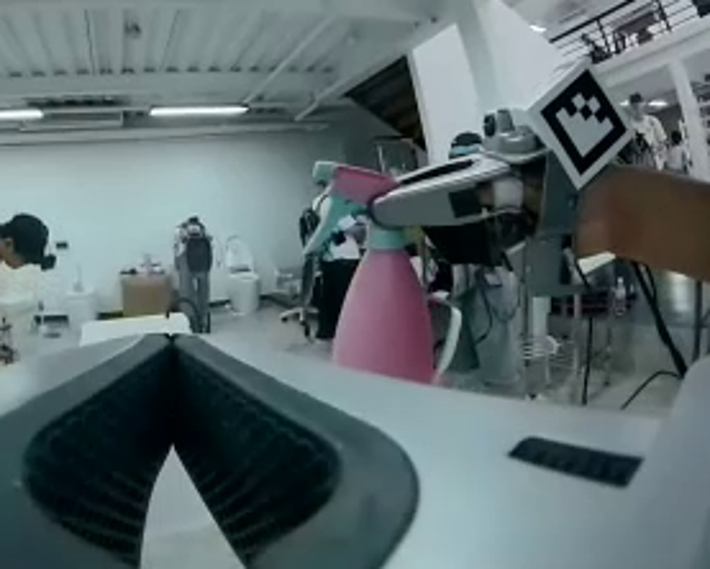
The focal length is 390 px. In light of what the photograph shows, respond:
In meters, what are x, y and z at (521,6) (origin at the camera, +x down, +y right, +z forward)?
(-2.163, 1.649, 2.958)

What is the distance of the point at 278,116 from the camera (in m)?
4.89

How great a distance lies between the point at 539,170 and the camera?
275mm

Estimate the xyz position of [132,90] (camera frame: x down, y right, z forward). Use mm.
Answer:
(-1938, -2208, 3171)

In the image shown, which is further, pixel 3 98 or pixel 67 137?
pixel 67 137

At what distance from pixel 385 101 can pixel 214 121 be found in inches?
90.37

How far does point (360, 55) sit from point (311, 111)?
139.8 cm

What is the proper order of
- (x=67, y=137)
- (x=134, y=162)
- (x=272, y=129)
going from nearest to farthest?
1. (x=67, y=137)
2. (x=134, y=162)
3. (x=272, y=129)

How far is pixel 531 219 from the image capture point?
0.29 meters

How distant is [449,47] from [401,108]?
166.6 cm

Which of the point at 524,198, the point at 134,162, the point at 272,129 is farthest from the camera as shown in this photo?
the point at 272,129

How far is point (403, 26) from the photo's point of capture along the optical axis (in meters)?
3.32

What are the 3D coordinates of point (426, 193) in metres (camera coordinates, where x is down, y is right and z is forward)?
(-0.061, 0.052, 0.283)

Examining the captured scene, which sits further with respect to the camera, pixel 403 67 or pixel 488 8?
pixel 403 67

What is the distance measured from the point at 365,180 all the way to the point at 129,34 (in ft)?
11.10

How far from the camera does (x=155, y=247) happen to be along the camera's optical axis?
4625 mm

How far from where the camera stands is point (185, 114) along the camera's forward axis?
157.73 inches

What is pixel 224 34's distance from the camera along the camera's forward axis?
2.86 metres

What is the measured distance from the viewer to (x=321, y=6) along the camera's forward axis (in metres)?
2.46

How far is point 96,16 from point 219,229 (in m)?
3.33

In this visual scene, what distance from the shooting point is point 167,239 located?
15.406ft

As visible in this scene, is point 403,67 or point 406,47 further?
point 403,67

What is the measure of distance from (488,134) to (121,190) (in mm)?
5013
